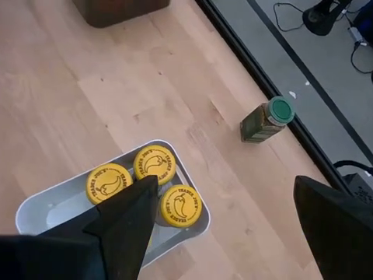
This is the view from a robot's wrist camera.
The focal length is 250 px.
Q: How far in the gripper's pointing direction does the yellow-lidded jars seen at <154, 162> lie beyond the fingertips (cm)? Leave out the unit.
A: 17.4
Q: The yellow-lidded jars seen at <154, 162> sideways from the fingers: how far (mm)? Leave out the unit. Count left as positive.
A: +67
